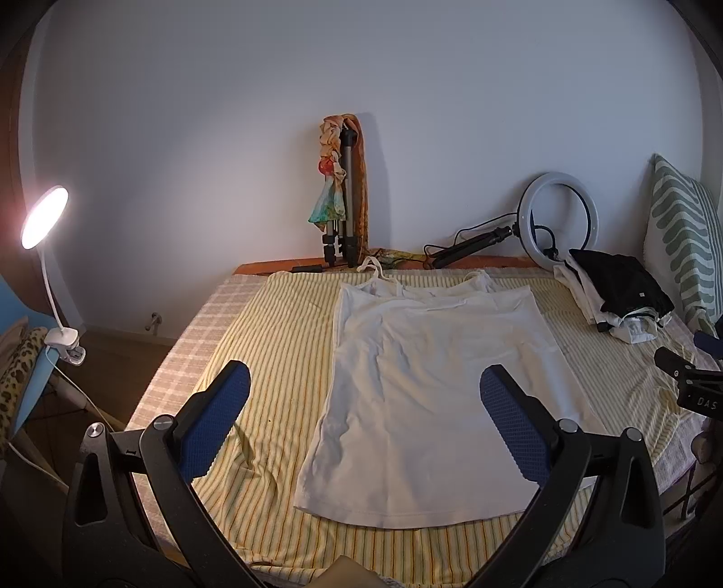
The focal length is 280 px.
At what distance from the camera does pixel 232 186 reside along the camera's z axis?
1.970 ft

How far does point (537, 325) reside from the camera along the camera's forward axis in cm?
39.4

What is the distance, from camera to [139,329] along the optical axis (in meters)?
0.907

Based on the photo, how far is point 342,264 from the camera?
0.638m

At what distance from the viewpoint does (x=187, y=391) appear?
343 mm

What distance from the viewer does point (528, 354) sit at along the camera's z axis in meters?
0.349

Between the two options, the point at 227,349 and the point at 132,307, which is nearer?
the point at 227,349

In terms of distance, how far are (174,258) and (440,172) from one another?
78.3 centimetres

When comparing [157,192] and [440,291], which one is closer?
[440,291]

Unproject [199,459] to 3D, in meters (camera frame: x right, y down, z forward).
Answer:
(-0.050, 0.054, 0.063)

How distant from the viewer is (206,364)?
39.2 cm

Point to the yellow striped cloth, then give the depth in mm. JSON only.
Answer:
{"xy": [280, 362], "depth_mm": 390}

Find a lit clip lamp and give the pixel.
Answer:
(45, 217)

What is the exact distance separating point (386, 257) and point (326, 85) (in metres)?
0.415

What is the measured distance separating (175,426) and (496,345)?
0.415 m

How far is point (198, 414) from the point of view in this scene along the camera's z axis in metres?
0.070

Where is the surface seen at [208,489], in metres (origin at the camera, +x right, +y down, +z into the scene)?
(-0.169, 0.226, 0.211)

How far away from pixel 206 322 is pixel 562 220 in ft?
2.879

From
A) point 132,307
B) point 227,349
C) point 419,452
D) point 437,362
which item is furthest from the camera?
point 132,307
